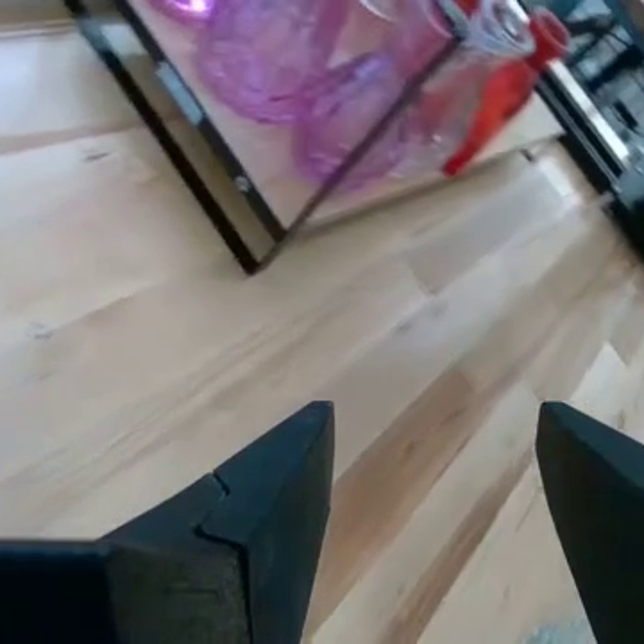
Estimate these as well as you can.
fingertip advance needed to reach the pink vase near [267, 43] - 226 mm
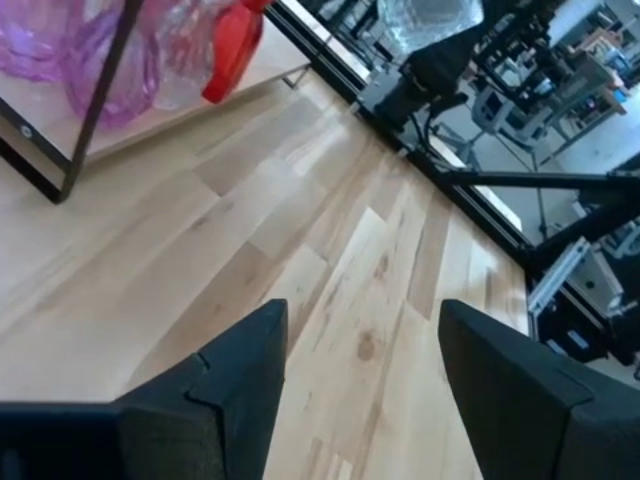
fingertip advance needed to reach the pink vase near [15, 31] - 203 mm
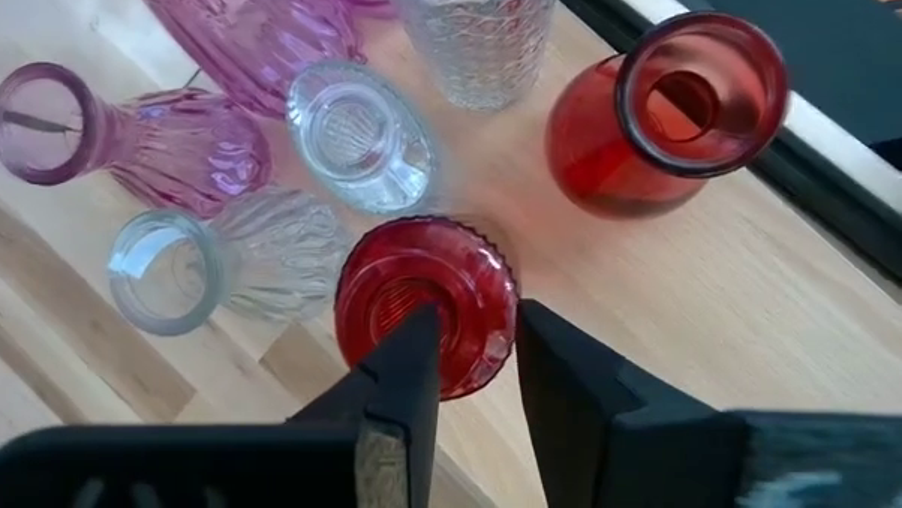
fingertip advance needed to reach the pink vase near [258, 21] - 105 mm
